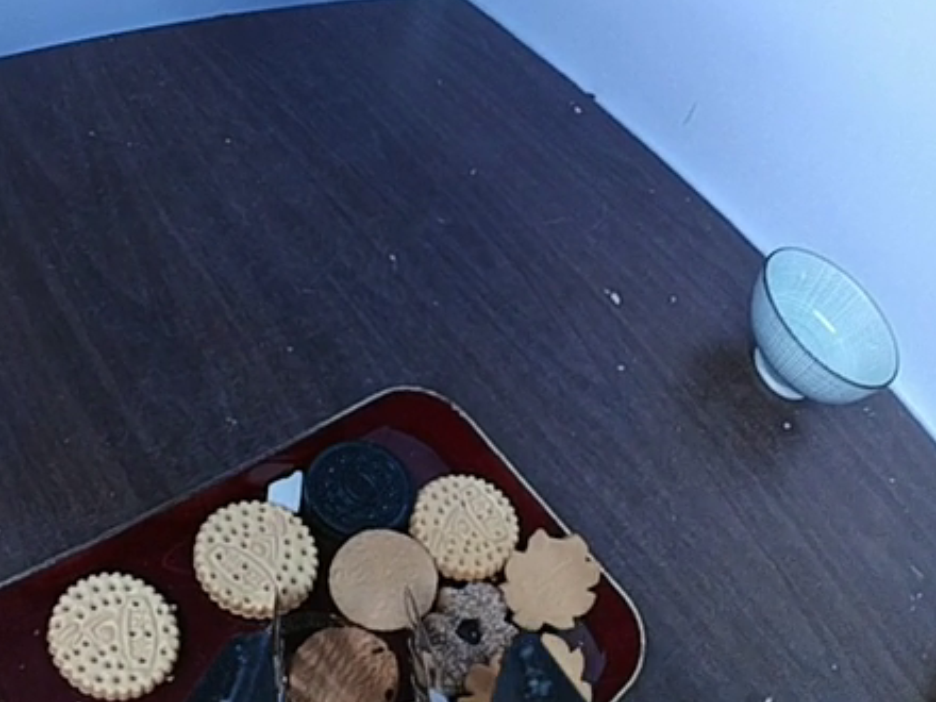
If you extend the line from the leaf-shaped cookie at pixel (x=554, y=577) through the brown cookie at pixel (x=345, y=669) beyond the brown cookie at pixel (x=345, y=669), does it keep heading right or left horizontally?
Left

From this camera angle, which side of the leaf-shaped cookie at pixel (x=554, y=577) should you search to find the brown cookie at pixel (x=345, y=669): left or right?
Left

